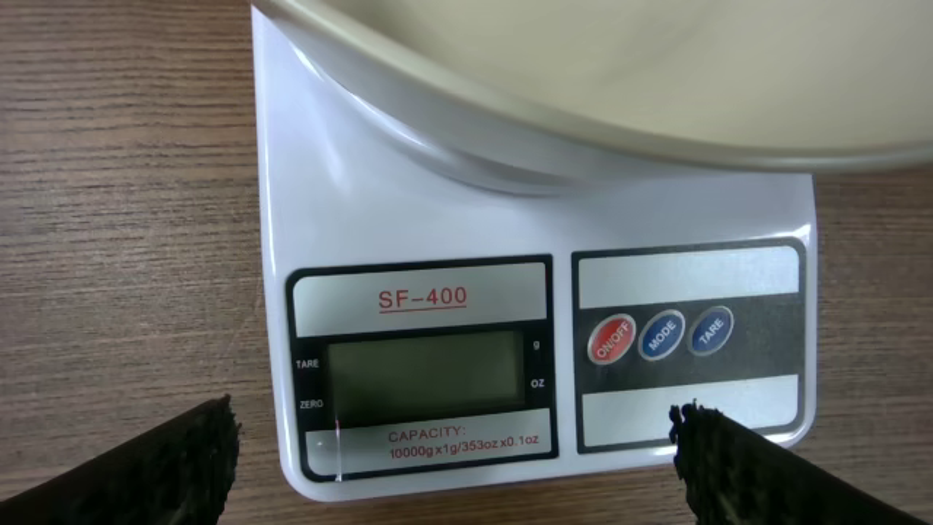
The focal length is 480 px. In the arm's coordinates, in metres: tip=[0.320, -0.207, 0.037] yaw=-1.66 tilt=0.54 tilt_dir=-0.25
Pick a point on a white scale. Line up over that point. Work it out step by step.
White scale: at (500, 323)
Where the gripper would land: (452, 401)
Error right in the image ≈ 0.012 m
Error up in the image ≈ 0.020 m
Image right, in the arm's axes = (cos(yaw), sin(yaw)) = (cos(-1.66), sin(-1.66)) = (-0.089, -0.996)
Image up, in the arm's axes = (-sin(yaw), cos(yaw)) = (0.996, -0.089)
Move = error right × image right + error up × image up = 0.012 × (-0.089, -0.996) + 0.020 × (0.996, -0.089) = (0.019, -0.014) m
New position = tip + move = (0.320, -0.207) + (0.019, -0.014) = (0.339, -0.221) m
Distance to move = √(0.019² + (-0.014)²) = 0.024 m
Lined up before the move (within 0.02 m)? 0.024 ≥ 0.02, so no
